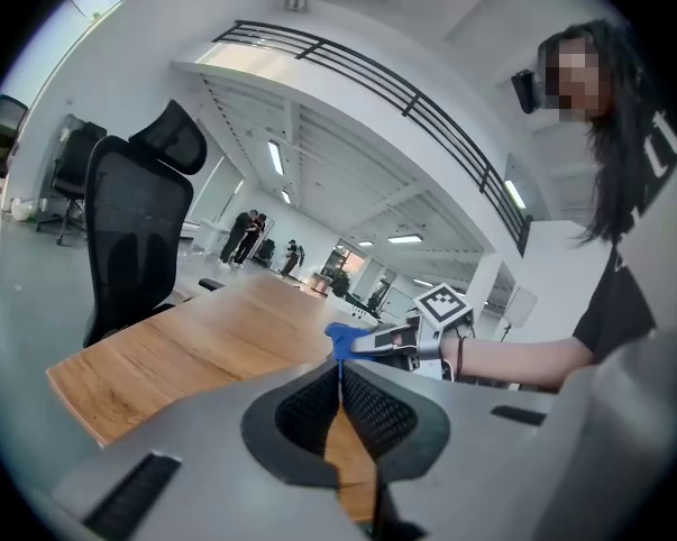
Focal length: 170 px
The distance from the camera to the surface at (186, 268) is 2.43 meters.
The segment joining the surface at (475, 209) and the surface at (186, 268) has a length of 4.62 meters.
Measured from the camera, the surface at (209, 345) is 0.23 meters away.
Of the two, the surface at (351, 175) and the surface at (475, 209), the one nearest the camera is the surface at (475, 209).
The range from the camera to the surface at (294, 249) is 4.47 meters.
